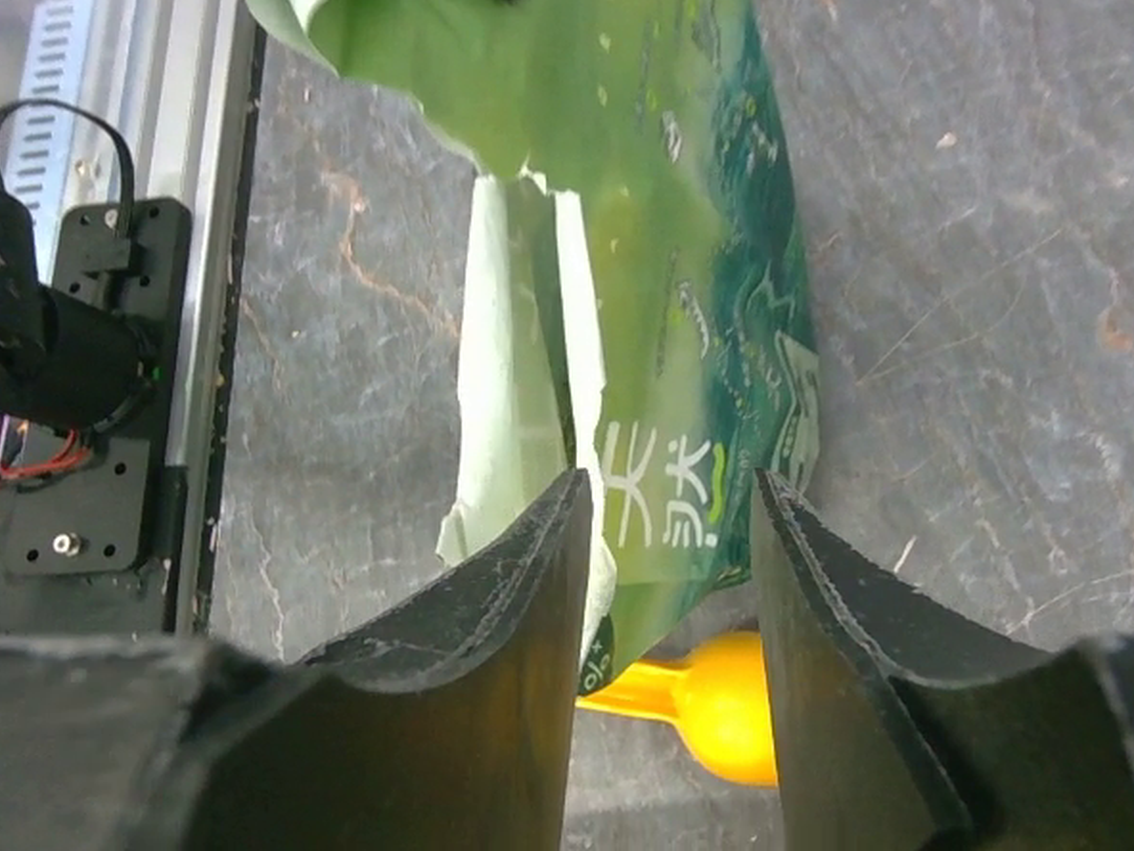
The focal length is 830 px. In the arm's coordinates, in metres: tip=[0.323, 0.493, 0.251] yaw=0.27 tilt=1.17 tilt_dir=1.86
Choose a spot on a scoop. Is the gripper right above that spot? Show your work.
Scoop: at (703, 692)
Spot straight below the gripper: (691, 540)
Offset right in the image ≈ -0.002 m
Offset up in the image ≈ -0.046 m
Image right, in the arm's axes = (cos(yaw), sin(yaw)) = (cos(0.27), sin(0.27)) = (0.964, 0.267)
Image up, in the arm's axes = (-sin(yaw), cos(yaw)) = (-0.267, 0.964)
Move = offset right · image right + offset up · image up = -0.002 · (0.964, 0.267) + (-0.046) · (-0.267, 0.964) = (0.010, -0.045) m
New position = tip + move = (0.323, 0.493) + (0.010, -0.045) = (0.333, 0.448) m
Length of the move = √(0.010² + (-0.045)²) = 0.046 m
Lined up (within 0.02 m)? 0.046 ≥ 0.02, so no
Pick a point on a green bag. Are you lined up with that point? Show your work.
Green bag: at (635, 347)
Spot straight below the gripper: (691, 540)
Offset right in the image ≈ -0.011 m
Offset up in the image ≈ 0.040 m
Image right, in the arm's axes = (cos(yaw), sin(yaw)) = (cos(0.27), sin(0.27)) = (0.964, 0.267)
Image up, in the arm's axes = (-sin(yaw), cos(yaw)) = (-0.267, 0.964)
Move = offset right · image right + offset up · image up = -0.011 · (0.964, 0.267) + 0.040 · (-0.267, 0.964) = (-0.021, 0.036) m
New position = tip + move = (0.323, 0.493) + (-0.021, 0.036) = (0.302, 0.529) m
Length of the move = √((-0.021)² + 0.036²) = 0.042 m
Lined up (within 0.02 m)? 0.042 ≥ 0.02, so no
